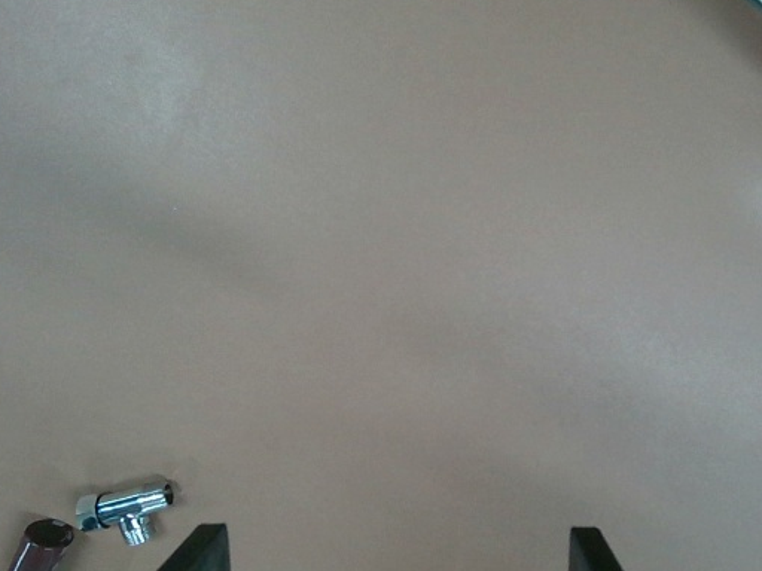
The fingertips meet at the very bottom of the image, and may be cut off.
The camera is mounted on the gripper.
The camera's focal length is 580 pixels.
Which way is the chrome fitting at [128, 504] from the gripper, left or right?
left
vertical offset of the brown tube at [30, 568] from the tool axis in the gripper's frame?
0.108 m down
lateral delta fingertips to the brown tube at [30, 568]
0.259 m left
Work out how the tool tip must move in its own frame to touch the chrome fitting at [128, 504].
0.195 m left, 0.067 m down, 0.214 m forward
